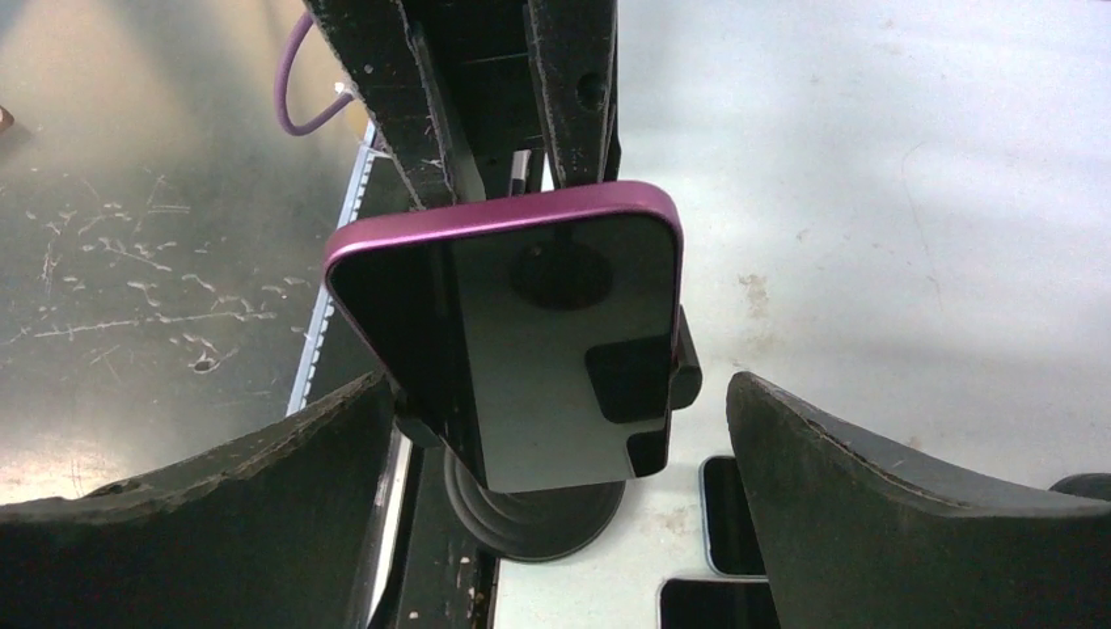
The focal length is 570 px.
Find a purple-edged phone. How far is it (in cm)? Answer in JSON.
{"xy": [507, 295], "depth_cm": 11.4}
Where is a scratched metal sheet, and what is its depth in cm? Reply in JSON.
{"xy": [172, 202], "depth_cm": 40.1}
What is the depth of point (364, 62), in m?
0.13
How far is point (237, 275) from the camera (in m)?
0.38
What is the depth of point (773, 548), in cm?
11.5
